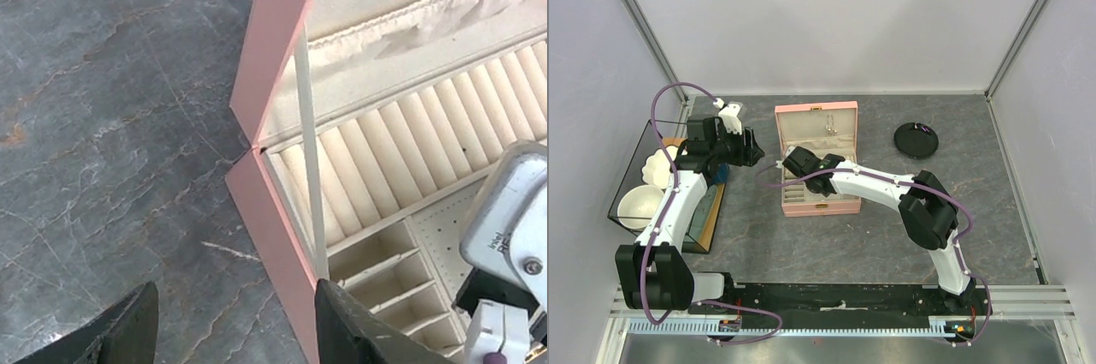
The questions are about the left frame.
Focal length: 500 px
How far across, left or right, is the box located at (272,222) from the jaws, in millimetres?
For the box located at (272,222): 20 millimetres to the right.
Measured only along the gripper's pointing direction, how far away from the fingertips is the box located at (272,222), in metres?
Looks like 0.101 metres.
